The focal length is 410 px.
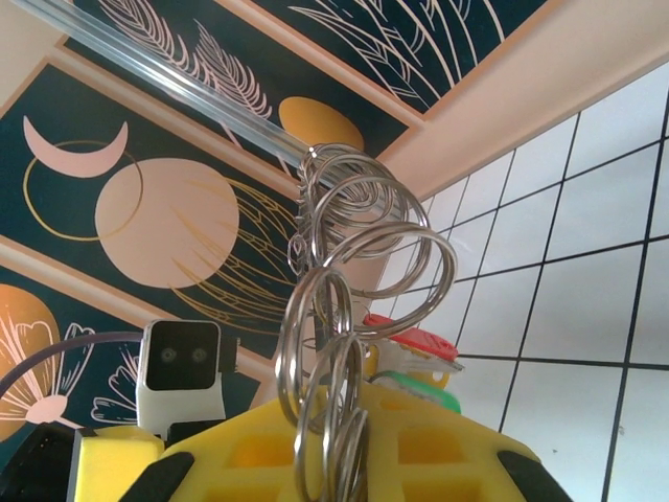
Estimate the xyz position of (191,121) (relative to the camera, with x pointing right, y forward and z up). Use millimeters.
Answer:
(-284, 819, 266)

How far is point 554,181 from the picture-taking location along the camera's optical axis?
0.453 meters

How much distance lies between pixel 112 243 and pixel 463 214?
1.969ft

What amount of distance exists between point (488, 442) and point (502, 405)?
34.3 centimetres

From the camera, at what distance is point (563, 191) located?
0.430 meters

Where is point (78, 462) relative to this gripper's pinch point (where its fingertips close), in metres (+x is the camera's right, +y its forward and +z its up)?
(-0.100, 0.064, -0.045)

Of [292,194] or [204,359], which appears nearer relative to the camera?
[204,359]

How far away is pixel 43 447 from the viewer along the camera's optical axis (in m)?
0.244

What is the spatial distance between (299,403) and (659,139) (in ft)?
1.376

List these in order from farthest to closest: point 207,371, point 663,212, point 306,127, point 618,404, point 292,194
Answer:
point 292,194, point 306,127, point 663,212, point 618,404, point 207,371

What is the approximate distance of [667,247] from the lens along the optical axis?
11.70 inches

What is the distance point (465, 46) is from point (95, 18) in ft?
2.201

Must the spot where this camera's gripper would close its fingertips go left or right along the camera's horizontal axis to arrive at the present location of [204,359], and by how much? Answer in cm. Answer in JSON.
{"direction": "left", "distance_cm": 7.8}

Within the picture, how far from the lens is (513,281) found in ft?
1.422

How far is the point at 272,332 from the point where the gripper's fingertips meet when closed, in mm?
717

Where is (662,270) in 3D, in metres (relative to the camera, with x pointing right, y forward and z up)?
(0.235, 0.293, -0.011)

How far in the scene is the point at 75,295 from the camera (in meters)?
0.696

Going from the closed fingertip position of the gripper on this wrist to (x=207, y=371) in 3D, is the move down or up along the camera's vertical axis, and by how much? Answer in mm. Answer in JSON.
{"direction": "down", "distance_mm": 33}

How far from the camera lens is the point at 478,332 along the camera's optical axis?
1.469 ft

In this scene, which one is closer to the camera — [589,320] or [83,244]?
[589,320]

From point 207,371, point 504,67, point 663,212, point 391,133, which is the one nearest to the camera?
point 207,371

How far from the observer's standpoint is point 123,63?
2.568 feet

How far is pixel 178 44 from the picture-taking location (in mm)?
723

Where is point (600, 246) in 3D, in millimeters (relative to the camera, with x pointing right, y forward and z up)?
(230, 353, 8)

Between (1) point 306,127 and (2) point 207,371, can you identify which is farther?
(1) point 306,127

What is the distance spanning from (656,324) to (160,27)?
799 millimetres

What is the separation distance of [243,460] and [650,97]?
1.567ft
